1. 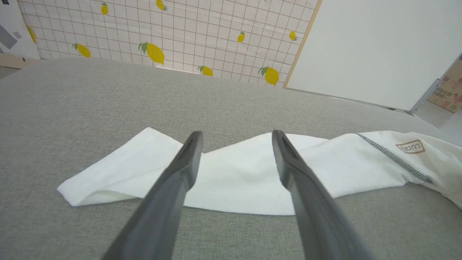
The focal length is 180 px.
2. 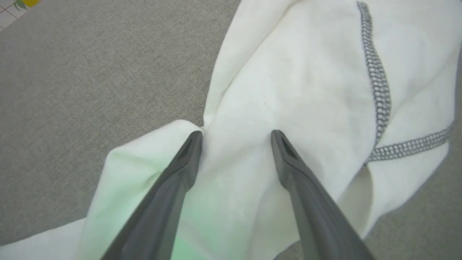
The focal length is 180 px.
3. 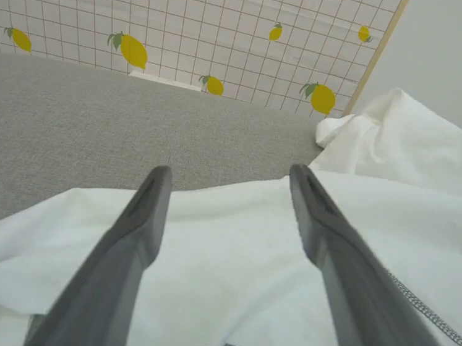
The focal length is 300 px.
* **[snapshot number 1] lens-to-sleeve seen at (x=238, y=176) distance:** 0.21 meters
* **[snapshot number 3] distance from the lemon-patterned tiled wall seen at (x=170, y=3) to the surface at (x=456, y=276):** 0.84 meters
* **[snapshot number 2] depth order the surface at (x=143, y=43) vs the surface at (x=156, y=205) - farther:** the surface at (x=143, y=43)
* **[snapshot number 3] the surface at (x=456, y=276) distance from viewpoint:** 0.25 meters
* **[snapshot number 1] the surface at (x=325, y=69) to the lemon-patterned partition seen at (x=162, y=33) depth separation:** 0.30 meters
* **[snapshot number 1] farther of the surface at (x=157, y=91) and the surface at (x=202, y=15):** the surface at (x=202, y=15)
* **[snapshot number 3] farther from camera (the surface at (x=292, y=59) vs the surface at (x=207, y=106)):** the surface at (x=292, y=59)
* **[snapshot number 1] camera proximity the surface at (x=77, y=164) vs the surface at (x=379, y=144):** the surface at (x=77, y=164)
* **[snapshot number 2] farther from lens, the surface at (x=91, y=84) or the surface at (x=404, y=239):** the surface at (x=91, y=84)
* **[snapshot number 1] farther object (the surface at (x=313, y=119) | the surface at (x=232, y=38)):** the surface at (x=232, y=38)
